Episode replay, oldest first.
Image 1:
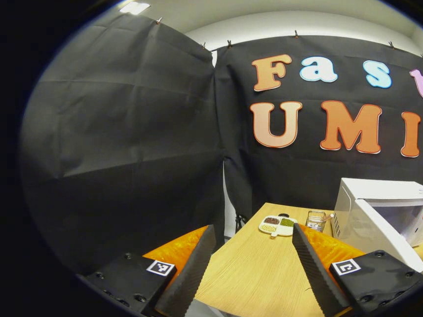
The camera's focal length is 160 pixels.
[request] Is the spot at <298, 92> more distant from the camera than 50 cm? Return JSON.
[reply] {"result": true}
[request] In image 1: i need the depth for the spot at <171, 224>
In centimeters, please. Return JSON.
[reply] {"result_cm": 76.0}
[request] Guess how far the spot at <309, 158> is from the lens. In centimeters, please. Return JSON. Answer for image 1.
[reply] {"result_cm": 74.1}
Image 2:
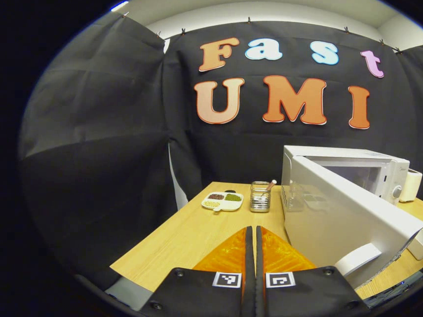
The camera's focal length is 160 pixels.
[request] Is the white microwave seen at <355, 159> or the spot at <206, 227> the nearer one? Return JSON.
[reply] {"result": "white microwave seen at <355, 159>"}
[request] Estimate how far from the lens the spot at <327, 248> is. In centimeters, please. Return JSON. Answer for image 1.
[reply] {"result_cm": 7.3}
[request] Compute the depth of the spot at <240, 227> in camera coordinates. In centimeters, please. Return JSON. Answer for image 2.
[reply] {"result_cm": 43.5}
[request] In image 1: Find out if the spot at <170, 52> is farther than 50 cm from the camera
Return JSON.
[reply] {"result": true}
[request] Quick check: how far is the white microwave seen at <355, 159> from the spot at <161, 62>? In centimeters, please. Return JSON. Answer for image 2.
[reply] {"result_cm": 136.5}
